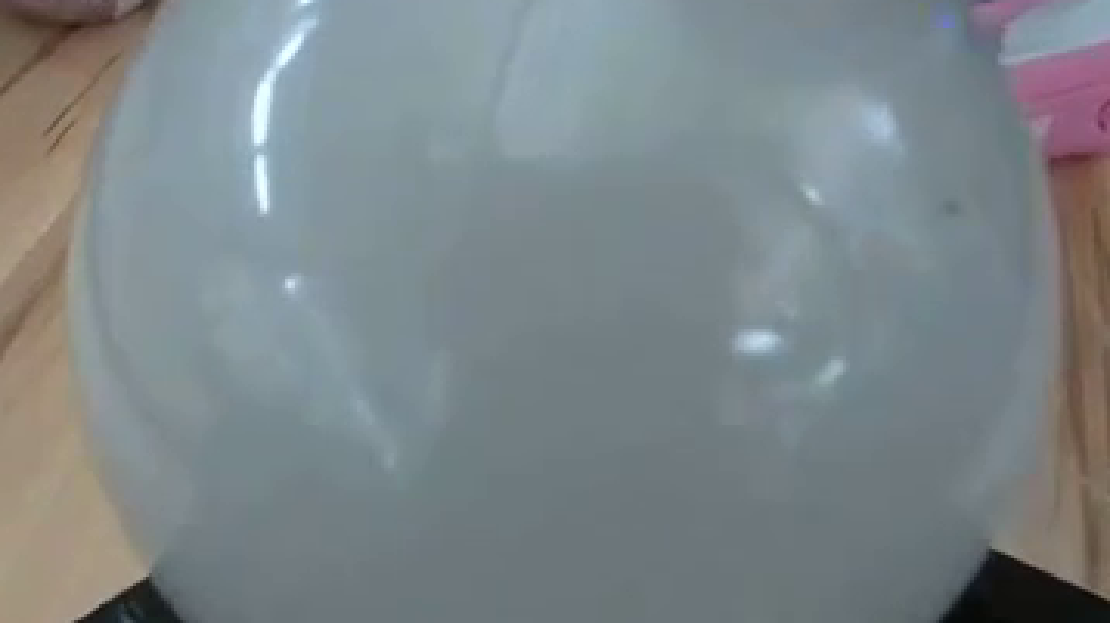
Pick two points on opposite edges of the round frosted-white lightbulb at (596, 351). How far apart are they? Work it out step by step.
Physical size: about 6.4 cm
Edge pixels: (72, 351), (1052, 351)
Size in pixels = 1052 - 72 = 980 px
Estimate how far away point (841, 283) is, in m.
0.057
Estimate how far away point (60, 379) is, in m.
0.219
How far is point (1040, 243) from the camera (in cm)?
6.4
